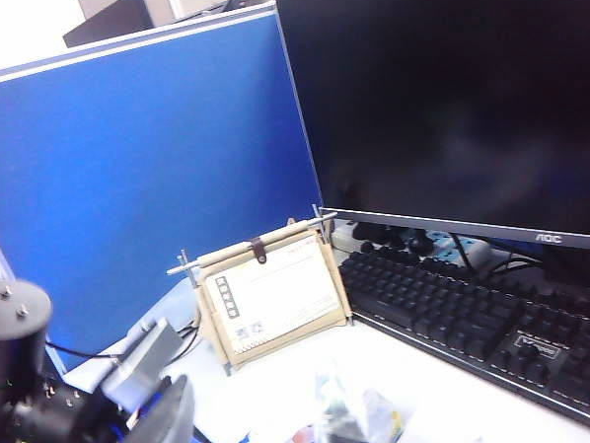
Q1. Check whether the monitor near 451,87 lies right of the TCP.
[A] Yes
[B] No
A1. [A] Yes

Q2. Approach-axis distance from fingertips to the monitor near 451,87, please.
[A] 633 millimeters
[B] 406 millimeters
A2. [B] 406 millimeters

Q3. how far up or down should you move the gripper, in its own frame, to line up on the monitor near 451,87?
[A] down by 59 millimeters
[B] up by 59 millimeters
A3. [A] down by 59 millimeters

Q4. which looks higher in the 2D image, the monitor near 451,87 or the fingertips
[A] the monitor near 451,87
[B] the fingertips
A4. [A] the monitor near 451,87

